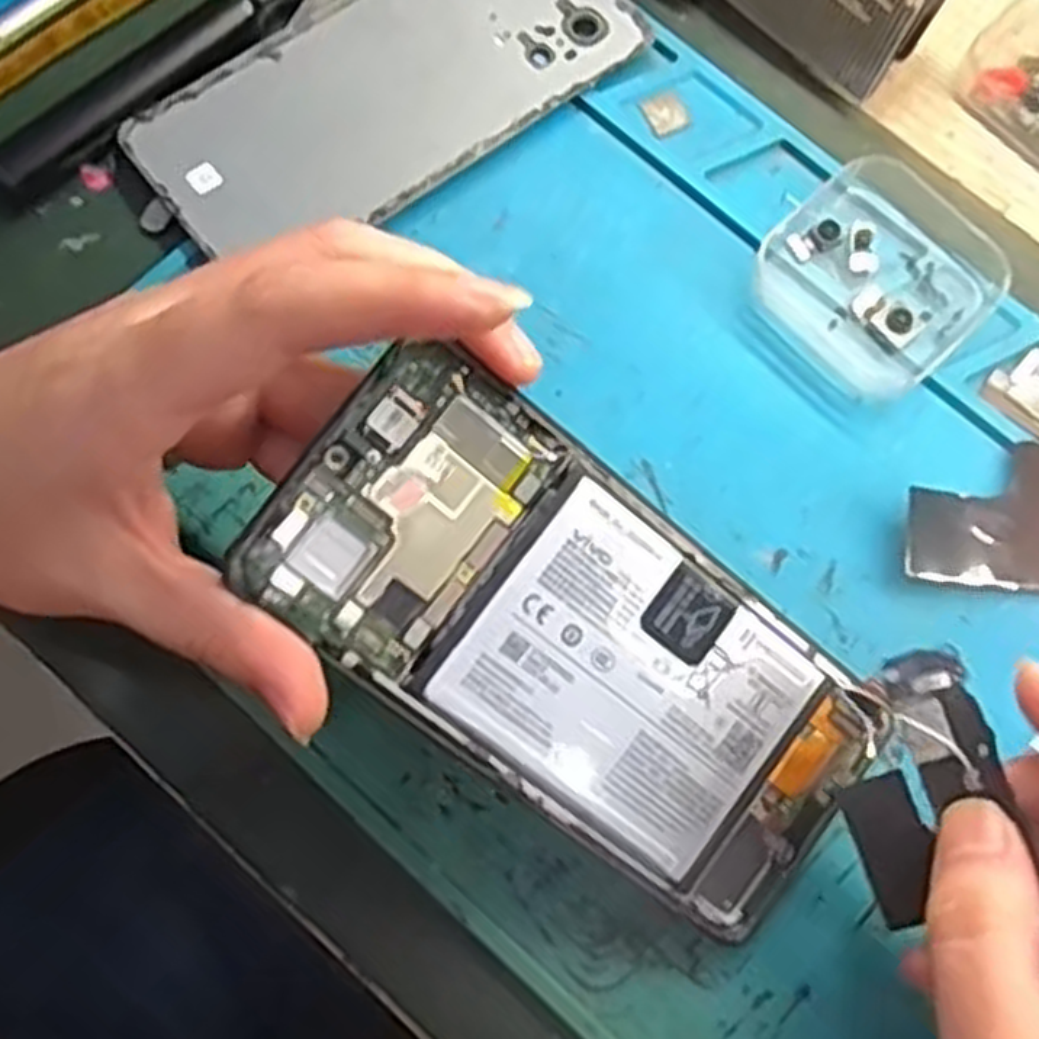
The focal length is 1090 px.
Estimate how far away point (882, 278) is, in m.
0.32
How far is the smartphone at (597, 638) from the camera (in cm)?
26.3
